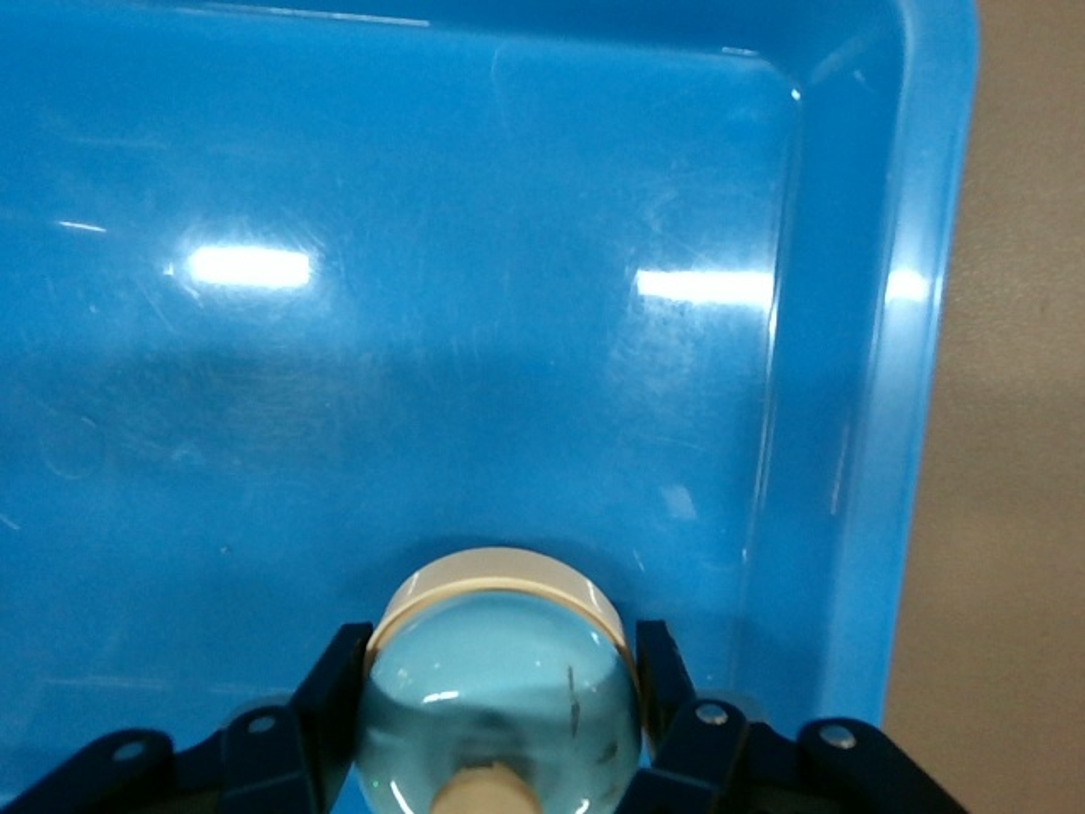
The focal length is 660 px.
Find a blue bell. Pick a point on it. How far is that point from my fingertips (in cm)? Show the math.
Where the fingertips would meet: at (503, 648), depth: about 16.4 cm
Blue bell: at (504, 679), depth: about 12.3 cm
Ahead = object depth - fingertip depth = 12.3 - 16.4 = -4.1 cm
Right of the fingertips: about 0.3 cm
Down from the fingertips: about -0.9 cm
Straight-line distance = sqrt(ahead^2 + right^2 + down^2) = sqrt((-4.1)^2 + 0.3^2 + (-0.9)^2) = 4.2 cm
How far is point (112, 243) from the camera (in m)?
0.160
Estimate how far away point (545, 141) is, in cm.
15.6
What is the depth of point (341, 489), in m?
0.166
